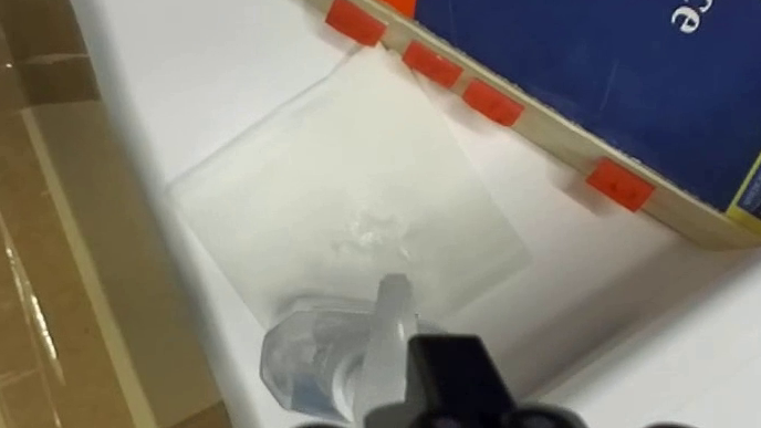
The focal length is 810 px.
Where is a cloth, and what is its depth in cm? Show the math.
Pixel: (333, 188)
Edges: (242, 299), (460, 146)
Span in the image = √((460 − 242)² + (299 − 146)²) = 266 px
Physical span ≈ 12.5 cm
Depth = focal length × physical span / span in the image = 810 × 12.5 / 266 = 38.1 cm
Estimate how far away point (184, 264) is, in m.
0.381
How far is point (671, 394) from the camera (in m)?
0.264
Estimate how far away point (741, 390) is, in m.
0.264
